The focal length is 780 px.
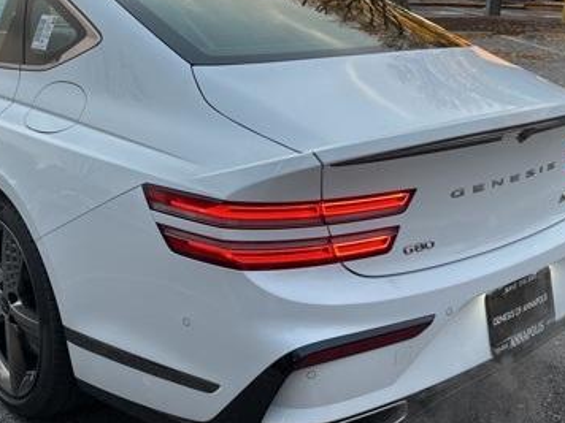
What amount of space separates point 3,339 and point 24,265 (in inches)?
18.2

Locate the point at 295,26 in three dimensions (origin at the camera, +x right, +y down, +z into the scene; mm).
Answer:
(46, -636, 2639)

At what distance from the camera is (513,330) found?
2.25 meters

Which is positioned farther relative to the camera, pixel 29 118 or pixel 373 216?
pixel 29 118

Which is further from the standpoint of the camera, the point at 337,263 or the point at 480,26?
the point at 480,26

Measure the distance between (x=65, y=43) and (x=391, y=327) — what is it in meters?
1.35

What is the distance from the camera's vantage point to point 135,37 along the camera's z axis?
2232 mm

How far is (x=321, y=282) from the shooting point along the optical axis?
1.87 m

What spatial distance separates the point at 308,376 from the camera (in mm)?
1867

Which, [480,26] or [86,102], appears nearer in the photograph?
[86,102]

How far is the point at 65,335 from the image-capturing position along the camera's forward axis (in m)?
2.28

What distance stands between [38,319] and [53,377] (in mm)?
187

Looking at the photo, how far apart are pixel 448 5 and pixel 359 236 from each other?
123 ft

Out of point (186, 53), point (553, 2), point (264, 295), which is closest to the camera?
point (264, 295)

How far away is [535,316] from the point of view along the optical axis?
2.34m

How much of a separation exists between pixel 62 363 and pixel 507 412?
155 centimetres

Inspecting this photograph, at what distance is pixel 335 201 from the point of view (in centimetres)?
188

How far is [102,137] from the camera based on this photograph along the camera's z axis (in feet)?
7.03

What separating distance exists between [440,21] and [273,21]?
826 inches

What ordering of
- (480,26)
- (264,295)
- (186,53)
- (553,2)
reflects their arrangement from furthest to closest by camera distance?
(553,2), (480,26), (186,53), (264,295)

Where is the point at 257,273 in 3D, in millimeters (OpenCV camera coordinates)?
(-59, 144, 1836)

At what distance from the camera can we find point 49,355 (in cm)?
236

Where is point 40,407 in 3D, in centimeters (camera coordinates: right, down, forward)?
(-79, 64, 250)
